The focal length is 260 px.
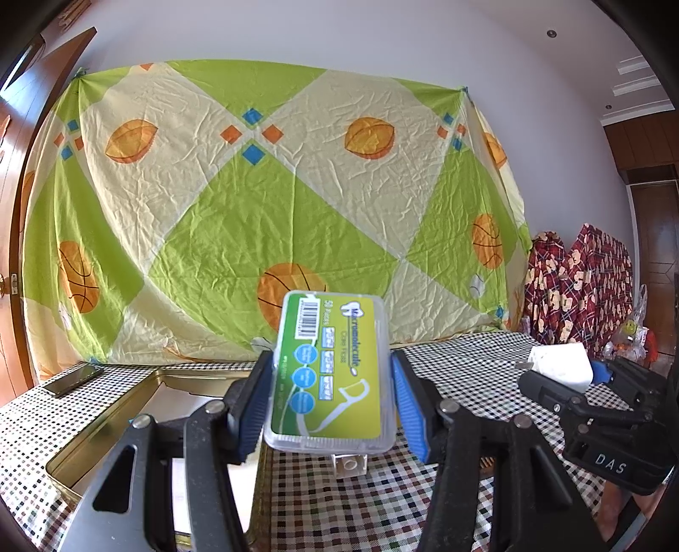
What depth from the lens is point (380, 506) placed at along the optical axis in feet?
0.516

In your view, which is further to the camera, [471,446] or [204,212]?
[204,212]

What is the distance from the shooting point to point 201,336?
47.9 cm

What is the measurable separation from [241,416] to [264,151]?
0.520 meters

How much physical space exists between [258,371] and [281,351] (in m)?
0.016

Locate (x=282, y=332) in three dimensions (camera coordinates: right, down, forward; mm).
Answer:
(-22, 19, 115)

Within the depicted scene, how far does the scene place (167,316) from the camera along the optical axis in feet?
1.490

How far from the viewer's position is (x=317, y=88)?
48.4cm

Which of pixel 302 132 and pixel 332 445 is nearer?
pixel 332 445

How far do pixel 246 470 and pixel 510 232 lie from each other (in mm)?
902

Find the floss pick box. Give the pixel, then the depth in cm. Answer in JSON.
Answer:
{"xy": [331, 374], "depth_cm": 10.2}

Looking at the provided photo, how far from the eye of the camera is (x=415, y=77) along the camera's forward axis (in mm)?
574

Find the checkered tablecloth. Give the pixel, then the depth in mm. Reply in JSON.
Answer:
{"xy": [445, 365], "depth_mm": 463}

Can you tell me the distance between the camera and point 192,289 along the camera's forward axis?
1.478ft

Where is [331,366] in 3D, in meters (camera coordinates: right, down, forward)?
(0.000, 0.031, 0.104)

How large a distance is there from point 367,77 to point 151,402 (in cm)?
85.2

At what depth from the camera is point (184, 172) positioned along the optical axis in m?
0.419

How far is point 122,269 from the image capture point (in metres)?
0.409

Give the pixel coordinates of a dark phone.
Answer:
(72, 379)

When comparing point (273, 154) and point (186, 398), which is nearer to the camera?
point (186, 398)

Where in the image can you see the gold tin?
[109,422]
